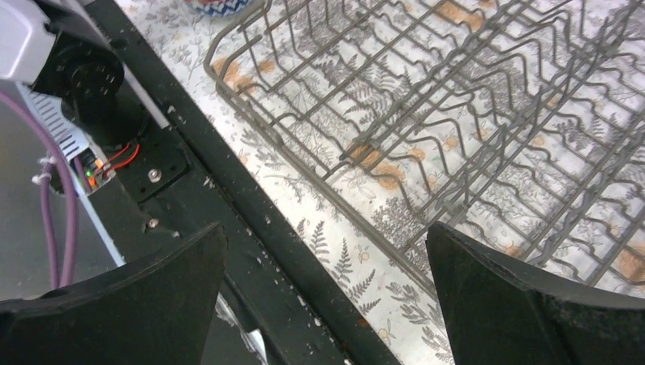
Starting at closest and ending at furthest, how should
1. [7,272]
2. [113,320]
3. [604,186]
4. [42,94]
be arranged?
[113,320]
[42,94]
[604,186]
[7,272]

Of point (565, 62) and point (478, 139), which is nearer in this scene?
point (478, 139)

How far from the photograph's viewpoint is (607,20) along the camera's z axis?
43.5 centimetres

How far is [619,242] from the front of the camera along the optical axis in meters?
0.332

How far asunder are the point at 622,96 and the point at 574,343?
1.530 feet

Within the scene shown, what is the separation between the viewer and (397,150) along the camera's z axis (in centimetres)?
39.1

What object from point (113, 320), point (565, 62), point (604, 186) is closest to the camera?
point (113, 320)

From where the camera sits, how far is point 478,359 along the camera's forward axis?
98mm

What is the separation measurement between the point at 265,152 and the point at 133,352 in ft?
1.092

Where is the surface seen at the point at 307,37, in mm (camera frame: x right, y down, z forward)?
(-20, -191, 464)

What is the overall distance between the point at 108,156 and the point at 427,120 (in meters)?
0.373

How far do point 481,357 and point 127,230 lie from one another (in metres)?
0.378

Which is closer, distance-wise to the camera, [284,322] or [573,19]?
[284,322]

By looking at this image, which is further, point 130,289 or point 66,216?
point 66,216

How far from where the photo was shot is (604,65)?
0.410 meters

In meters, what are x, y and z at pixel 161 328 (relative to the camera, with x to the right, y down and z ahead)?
(-0.043, 0.039, 0.092)

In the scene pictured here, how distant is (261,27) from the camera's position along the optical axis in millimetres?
479

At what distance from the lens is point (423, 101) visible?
1.328 feet

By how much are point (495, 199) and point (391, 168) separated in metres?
0.112

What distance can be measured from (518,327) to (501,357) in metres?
0.013

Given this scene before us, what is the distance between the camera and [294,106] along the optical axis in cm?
41.4

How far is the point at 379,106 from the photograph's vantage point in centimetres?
41.5

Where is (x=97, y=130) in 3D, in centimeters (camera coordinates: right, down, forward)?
(-23.9, -5.5, 37.5)
